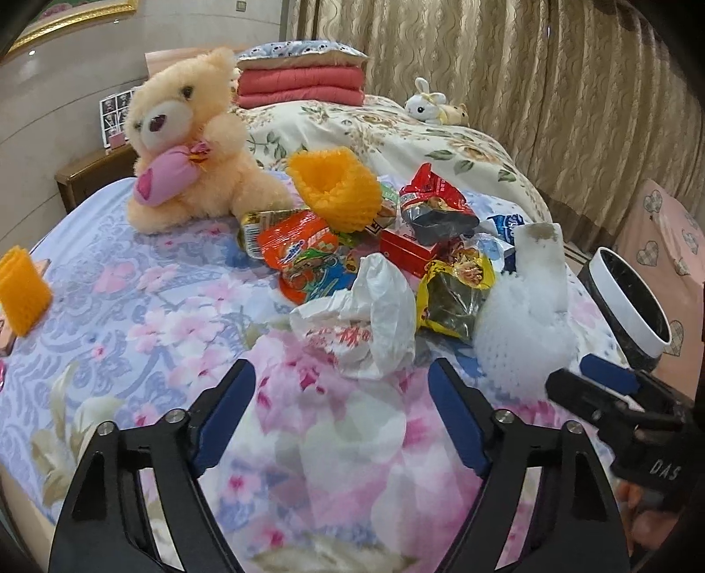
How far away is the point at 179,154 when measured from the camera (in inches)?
7.43

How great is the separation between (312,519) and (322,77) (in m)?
1.28

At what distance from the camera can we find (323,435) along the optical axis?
130 millimetres

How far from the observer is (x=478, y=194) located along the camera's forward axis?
412mm

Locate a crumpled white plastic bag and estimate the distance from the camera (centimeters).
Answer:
(370, 318), 13.9 centimeters

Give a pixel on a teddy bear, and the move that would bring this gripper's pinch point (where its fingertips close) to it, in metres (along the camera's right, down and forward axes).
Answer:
(185, 146), offset (-0.139, -0.164, 0.062)

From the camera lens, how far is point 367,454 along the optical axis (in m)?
0.12

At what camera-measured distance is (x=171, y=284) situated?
0.661 ft

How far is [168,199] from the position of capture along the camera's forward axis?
21.8cm

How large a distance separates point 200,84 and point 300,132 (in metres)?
0.69

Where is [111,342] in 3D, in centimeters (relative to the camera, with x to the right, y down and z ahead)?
(-17.5, 4.1, 15.2)

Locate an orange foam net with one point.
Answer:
(334, 194)

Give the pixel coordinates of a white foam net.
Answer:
(520, 339)

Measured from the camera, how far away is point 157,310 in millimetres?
181

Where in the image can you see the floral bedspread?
(176, 318)

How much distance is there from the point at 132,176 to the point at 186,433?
1.13 m

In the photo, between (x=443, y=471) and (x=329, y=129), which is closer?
(x=443, y=471)

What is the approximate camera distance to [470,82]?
118.1cm

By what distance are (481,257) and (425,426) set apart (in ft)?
0.43

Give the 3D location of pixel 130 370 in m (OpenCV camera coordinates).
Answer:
(-0.143, 0.055, 0.140)

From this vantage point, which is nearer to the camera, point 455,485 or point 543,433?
point 543,433

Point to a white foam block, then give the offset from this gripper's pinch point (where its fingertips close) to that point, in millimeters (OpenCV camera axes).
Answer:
[539, 260], offset (172, -59, 56)

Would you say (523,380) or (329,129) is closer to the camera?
(523,380)
